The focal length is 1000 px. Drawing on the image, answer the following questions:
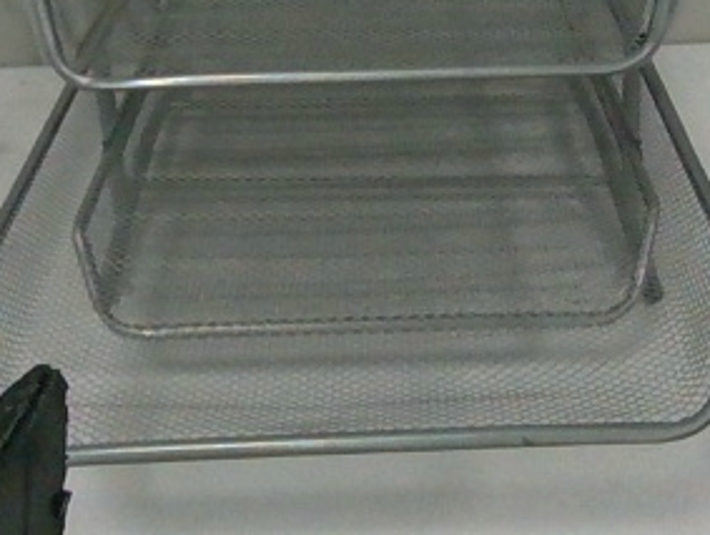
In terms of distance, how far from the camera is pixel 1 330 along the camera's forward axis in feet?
1.157

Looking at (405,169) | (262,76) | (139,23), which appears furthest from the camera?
(405,169)

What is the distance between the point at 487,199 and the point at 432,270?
0.241ft

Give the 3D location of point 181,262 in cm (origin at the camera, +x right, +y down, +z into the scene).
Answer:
(-9.5, -0.4, 55.0)

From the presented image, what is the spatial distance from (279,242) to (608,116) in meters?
0.193

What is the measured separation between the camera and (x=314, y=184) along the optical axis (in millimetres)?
605

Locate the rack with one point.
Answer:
(355,109)

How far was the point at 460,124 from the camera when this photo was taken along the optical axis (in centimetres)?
65.7

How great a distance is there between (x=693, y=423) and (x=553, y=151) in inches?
13.07

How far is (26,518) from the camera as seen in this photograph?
0.091 m

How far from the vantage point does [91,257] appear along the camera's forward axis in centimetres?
44.9

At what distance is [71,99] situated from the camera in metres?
0.443

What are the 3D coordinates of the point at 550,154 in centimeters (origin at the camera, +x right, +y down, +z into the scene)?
(12.3, -7.1, 62.5)

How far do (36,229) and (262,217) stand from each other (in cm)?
20.1

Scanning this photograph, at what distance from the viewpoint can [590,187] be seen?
0.597 meters

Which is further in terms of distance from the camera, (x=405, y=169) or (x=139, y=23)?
(x=405, y=169)

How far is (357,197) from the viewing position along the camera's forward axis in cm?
59.4
